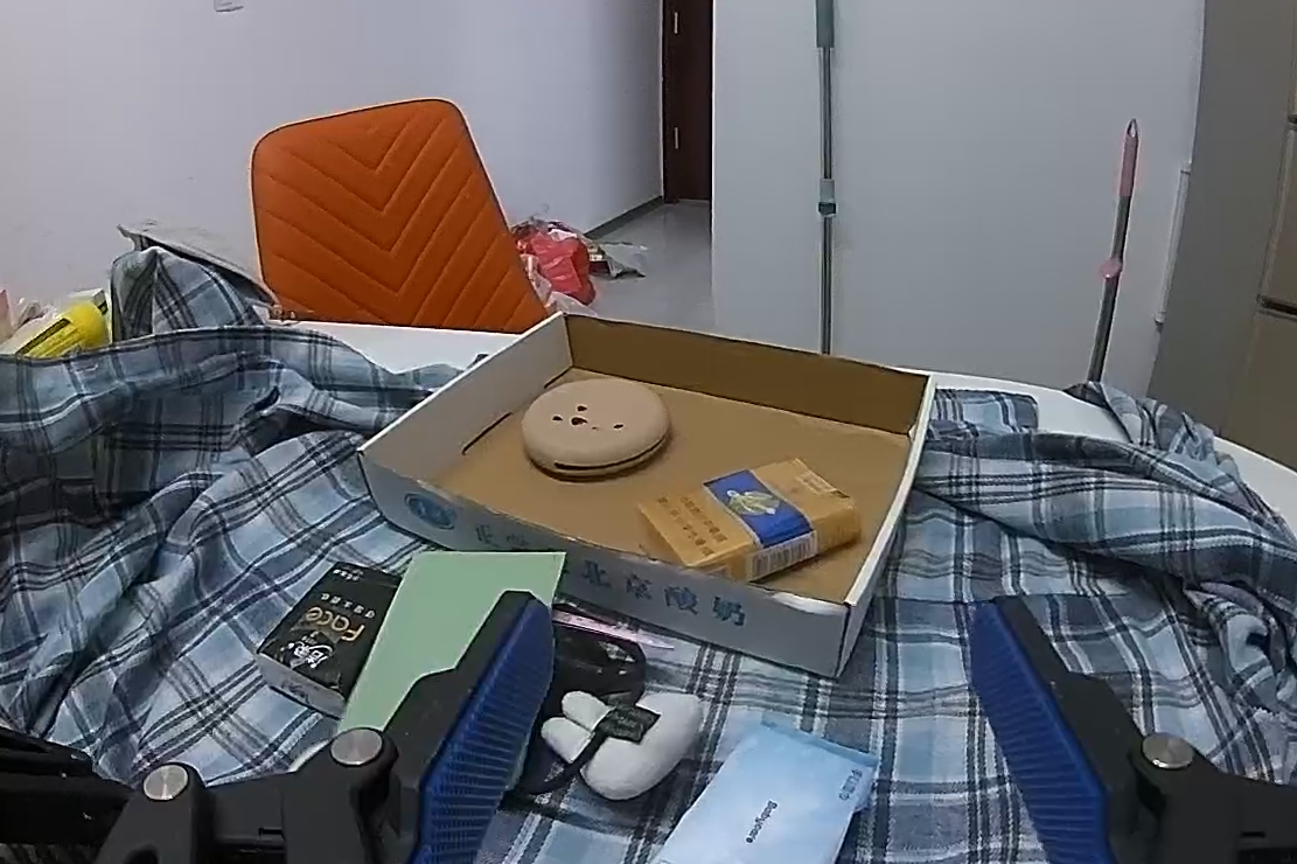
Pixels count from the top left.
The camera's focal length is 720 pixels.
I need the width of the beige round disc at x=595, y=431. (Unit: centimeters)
8.1
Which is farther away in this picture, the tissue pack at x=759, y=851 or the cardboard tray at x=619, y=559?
cardboard tray
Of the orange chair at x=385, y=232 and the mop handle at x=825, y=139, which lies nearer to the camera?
orange chair
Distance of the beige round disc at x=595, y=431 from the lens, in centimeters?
37.3
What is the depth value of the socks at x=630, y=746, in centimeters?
19.3
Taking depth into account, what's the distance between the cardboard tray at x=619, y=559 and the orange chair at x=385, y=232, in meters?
0.843
